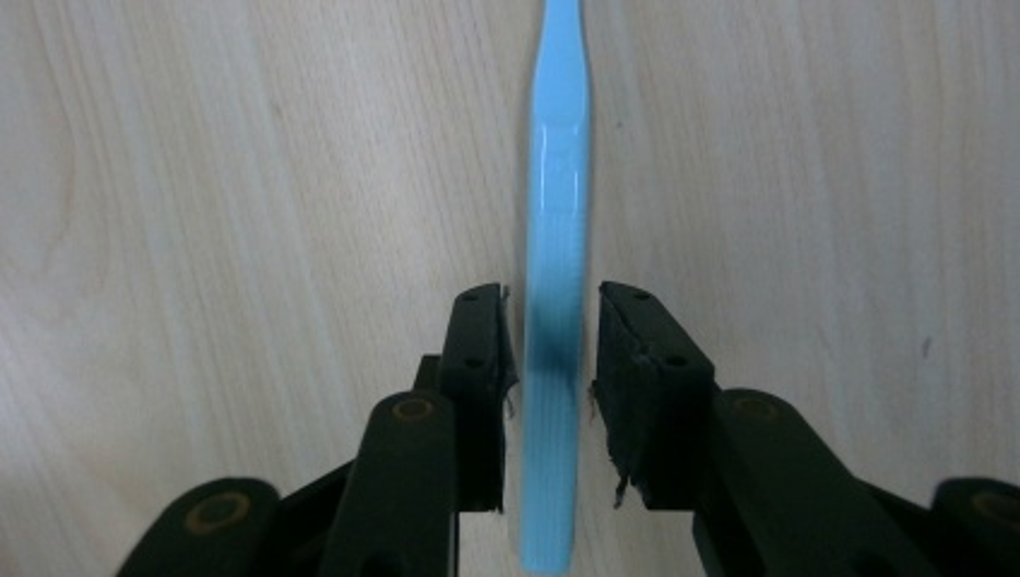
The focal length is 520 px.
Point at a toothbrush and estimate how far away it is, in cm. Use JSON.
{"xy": [556, 179], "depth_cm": 11.1}
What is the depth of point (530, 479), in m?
0.120
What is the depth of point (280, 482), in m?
0.127
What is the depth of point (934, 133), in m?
0.108
